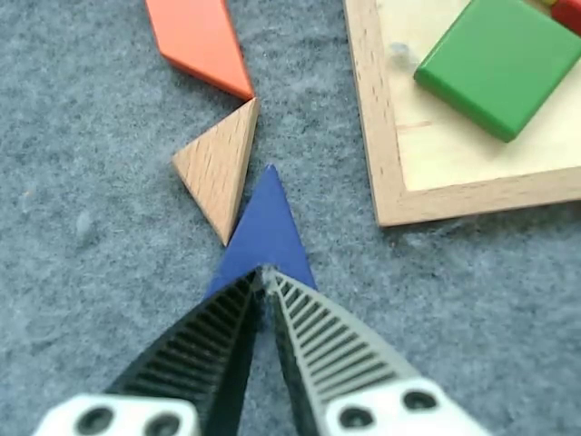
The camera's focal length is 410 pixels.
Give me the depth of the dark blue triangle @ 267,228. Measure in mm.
129 mm

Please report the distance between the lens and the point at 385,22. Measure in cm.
13.3 cm

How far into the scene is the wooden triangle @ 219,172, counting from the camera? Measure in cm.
13.1 cm

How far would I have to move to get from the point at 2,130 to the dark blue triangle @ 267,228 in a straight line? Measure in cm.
10.8 cm

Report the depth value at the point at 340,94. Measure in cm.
13.7 cm

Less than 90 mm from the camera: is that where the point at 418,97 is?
no

